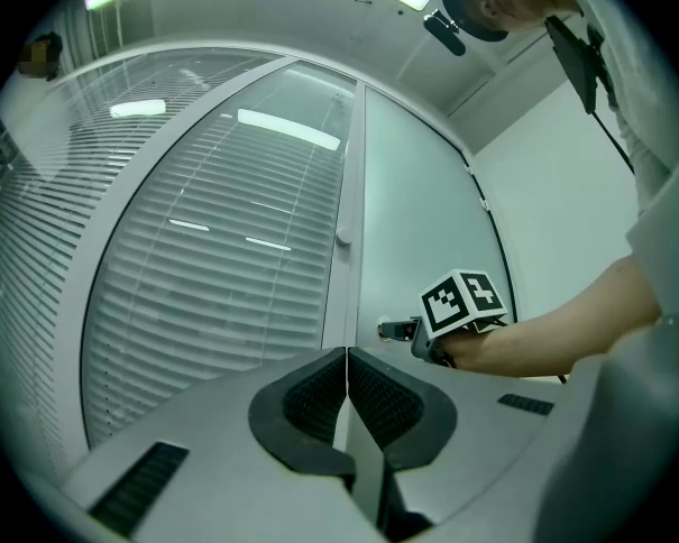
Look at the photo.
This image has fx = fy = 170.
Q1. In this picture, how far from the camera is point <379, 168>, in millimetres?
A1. 453

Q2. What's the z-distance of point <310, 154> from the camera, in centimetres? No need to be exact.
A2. 36

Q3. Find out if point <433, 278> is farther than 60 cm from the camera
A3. No

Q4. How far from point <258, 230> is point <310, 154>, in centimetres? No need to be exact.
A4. 24

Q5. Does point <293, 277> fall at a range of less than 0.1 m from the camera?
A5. No

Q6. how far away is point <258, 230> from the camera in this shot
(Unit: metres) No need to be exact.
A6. 0.26

